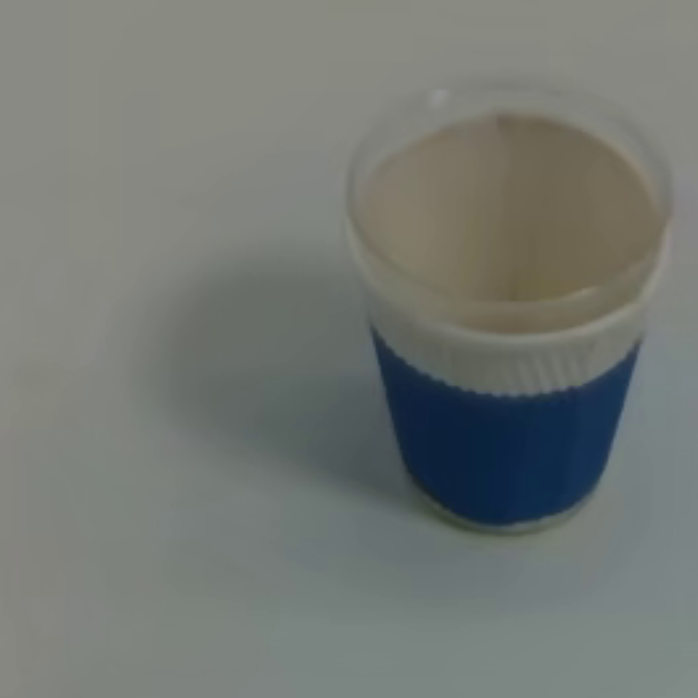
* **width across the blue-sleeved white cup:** 0.062 m
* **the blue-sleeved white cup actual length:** 0.112 m
